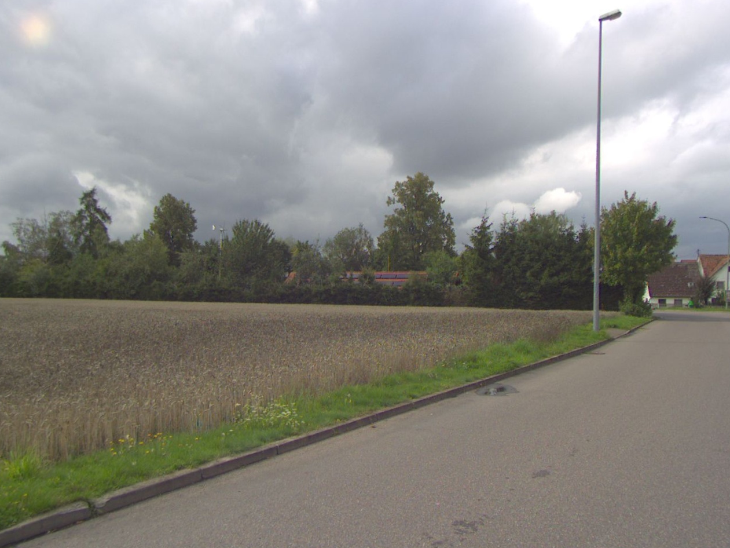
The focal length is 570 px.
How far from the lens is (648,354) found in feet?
53.1

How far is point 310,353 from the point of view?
10.2 metres

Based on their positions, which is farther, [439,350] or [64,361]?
[439,350]

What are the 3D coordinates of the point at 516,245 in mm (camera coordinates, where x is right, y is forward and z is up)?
(13671, 53961, 2433)

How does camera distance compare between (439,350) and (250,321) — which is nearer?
(439,350)

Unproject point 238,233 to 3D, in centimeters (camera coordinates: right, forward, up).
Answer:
(-1491, 6607, 454)

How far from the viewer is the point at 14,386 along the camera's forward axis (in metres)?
6.74

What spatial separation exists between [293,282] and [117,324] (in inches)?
1883

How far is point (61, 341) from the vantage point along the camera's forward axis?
35.5 ft

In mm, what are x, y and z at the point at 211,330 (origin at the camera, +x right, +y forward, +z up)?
(-3663, 13222, -1293)

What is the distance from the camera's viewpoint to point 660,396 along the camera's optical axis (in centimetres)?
928

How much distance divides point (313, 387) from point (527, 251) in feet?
157

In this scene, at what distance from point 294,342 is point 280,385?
3826 millimetres

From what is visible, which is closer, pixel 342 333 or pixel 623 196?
pixel 342 333

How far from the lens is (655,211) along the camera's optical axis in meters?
47.6

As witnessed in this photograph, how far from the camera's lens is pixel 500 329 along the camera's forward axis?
17.5 metres

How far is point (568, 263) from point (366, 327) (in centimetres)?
4122

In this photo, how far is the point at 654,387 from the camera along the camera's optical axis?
1030 centimetres

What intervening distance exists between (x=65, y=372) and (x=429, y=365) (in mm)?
6305

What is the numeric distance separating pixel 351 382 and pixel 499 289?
47.2 meters

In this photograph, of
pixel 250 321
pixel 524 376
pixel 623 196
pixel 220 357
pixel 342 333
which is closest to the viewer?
pixel 220 357

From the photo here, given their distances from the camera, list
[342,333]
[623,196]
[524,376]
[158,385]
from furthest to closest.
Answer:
[623,196]
[342,333]
[524,376]
[158,385]

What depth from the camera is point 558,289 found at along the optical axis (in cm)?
5215
